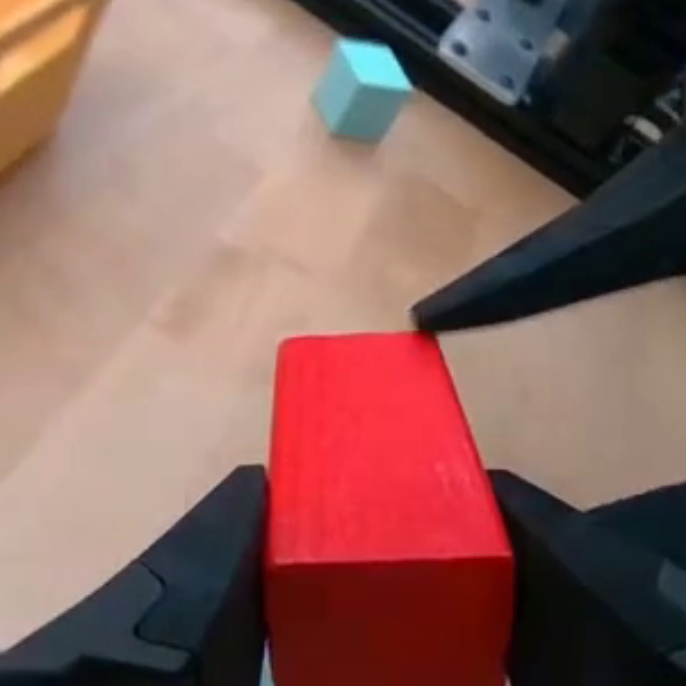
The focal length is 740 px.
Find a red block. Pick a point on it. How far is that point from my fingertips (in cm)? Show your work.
Where the fingertips would meet: at (368, 512), depth ~ 11.0 cm
Red block: at (379, 525), depth ~ 8.8 cm
Forward = object depth - fingertip depth = 8.8 - 11.0 = -2.2 cm
Right of the fingertips ~ -0.1 cm
Down from the fingertips ~ -0.2 cm
Distance = sqrt(forward**2 + right**2 + down**2) = sqrt((-2.2)**2 + (-0.1)**2 + (-0.2)**2) = 2.2 cm
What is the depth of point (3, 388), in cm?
21.4
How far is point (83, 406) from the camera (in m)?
0.221
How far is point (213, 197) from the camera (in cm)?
29.0
